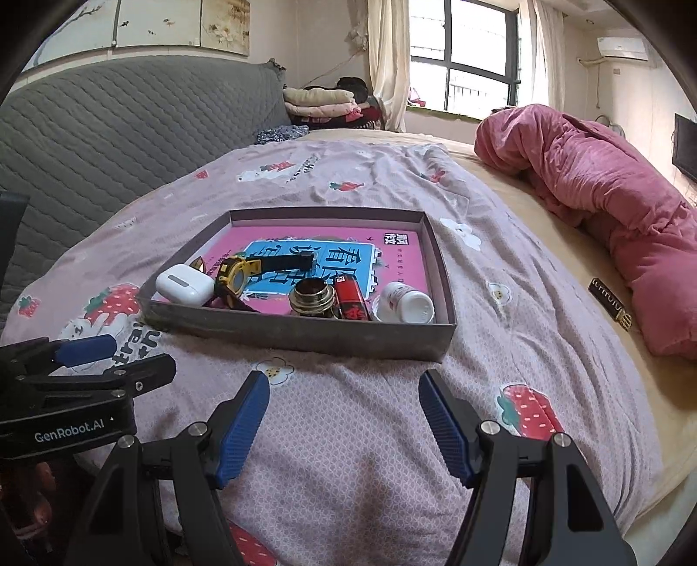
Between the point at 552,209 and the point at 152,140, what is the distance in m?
1.25

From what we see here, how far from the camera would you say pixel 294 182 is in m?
0.55

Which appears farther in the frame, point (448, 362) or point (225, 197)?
point (225, 197)

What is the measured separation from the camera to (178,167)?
0.75 metres

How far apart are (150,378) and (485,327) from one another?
26.1 cm

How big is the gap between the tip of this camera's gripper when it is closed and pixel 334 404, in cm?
6.4

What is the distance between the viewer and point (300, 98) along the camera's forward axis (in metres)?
1.48

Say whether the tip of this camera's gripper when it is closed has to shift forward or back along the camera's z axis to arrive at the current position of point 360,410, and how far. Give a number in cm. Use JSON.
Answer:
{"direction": "forward", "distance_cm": 4.7}

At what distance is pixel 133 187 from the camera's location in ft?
1.87

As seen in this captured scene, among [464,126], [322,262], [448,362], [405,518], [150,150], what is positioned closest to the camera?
[405,518]

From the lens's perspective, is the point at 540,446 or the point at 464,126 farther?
the point at 464,126

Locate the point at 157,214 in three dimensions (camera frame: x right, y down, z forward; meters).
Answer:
(-0.417, -0.201, 0.462)

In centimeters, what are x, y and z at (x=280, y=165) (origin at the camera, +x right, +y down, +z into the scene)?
(-19.0, -40.5, 68.5)

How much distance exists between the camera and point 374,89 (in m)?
2.01

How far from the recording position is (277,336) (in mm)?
206

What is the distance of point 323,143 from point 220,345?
0.93 metres

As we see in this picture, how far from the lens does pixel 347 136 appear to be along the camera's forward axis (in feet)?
4.17

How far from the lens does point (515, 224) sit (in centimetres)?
43.6

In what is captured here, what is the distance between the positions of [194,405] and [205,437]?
0.13 meters

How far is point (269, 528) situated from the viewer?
0.11 m

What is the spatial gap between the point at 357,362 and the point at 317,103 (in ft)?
6.50

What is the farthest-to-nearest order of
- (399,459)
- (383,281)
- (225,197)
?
(225,197) → (383,281) → (399,459)

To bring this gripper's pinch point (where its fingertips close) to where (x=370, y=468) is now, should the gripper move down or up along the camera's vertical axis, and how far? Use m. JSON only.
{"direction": "down", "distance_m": 0.064}

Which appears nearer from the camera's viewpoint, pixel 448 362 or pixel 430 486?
pixel 430 486

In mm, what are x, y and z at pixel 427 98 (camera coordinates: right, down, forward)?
(1037, -2623, 2527)

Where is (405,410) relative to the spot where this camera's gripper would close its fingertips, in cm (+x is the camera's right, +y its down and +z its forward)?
(4.0, 3.7, 4.5)

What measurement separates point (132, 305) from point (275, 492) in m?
0.28
